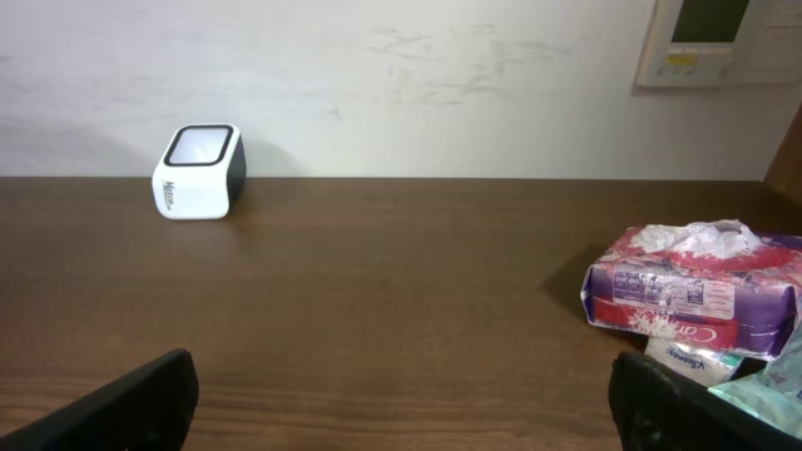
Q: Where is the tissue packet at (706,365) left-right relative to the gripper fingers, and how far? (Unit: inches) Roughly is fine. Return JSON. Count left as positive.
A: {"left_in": -9}
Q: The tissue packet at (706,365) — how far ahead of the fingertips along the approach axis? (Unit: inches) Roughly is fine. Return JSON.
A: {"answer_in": 6}
